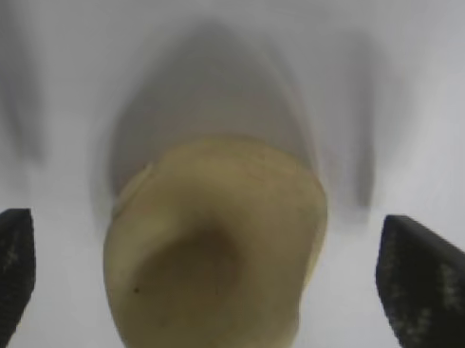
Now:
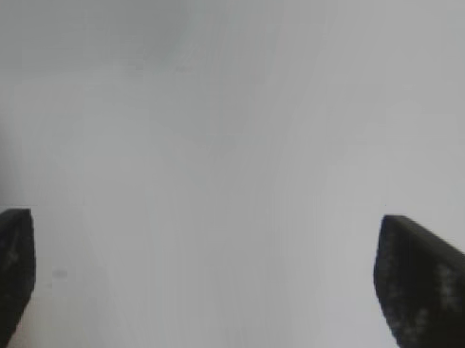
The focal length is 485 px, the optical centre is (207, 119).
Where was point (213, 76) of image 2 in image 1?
out of view
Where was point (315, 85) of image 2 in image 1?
out of view
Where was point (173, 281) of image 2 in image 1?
[44, 75]
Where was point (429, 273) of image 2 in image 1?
on the gripper
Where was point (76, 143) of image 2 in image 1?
out of view
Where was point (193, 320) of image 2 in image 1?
[98, 156]
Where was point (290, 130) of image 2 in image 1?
out of view
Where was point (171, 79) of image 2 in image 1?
out of view
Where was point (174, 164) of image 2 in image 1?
out of view
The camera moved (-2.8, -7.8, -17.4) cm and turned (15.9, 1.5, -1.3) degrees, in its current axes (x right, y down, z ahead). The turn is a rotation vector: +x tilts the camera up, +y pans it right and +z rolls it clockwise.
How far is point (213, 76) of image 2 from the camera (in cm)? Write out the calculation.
Match in image 1: out of view, so can't triangulate
Depth by eye ≈ 29.9 cm
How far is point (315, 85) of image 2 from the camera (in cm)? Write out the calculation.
Match in image 1: out of view, so can't triangulate
Depth by eye ≈ 29.7 cm
